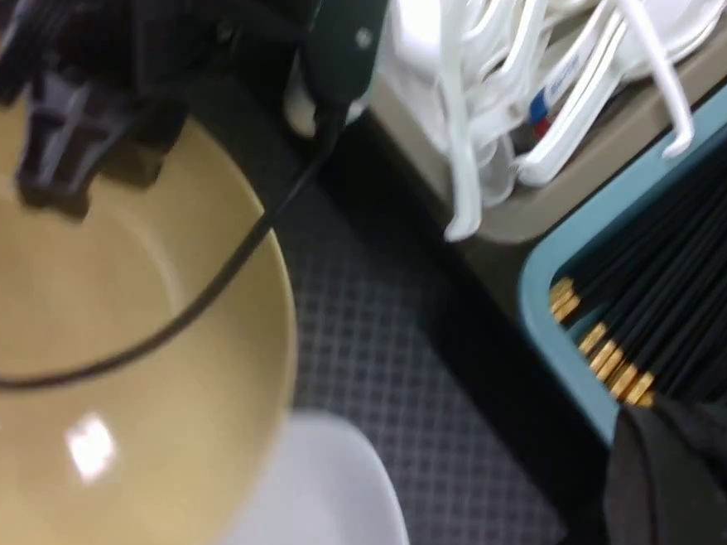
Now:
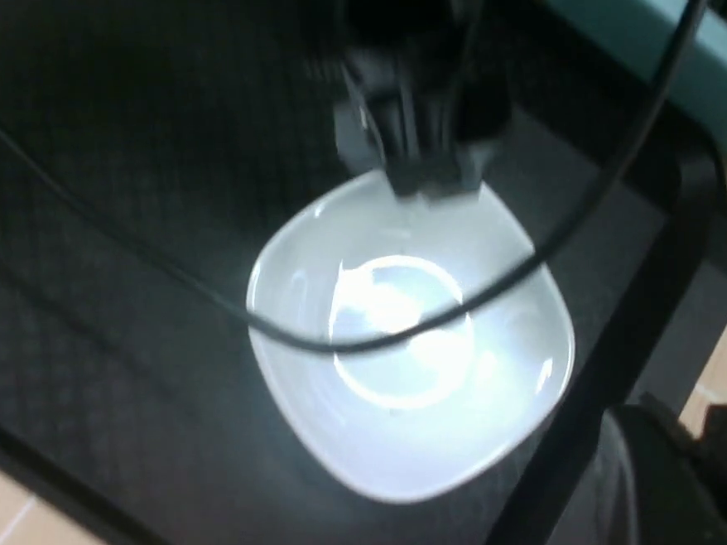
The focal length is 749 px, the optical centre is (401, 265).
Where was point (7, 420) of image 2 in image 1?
out of view
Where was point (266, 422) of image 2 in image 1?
out of view
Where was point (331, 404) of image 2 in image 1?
out of view
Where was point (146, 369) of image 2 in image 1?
out of view
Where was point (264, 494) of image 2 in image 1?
out of view
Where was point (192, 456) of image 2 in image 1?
out of view
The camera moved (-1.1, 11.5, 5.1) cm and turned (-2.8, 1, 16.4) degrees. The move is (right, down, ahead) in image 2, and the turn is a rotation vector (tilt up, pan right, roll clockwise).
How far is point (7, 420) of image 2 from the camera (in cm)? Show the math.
In image 1: out of view, so can't triangulate
Depth by eye ≈ 29.3 cm
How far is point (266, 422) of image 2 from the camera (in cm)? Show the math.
In image 1: out of view, so can't triangulate
Depth by eye ≈ 31.6 cm
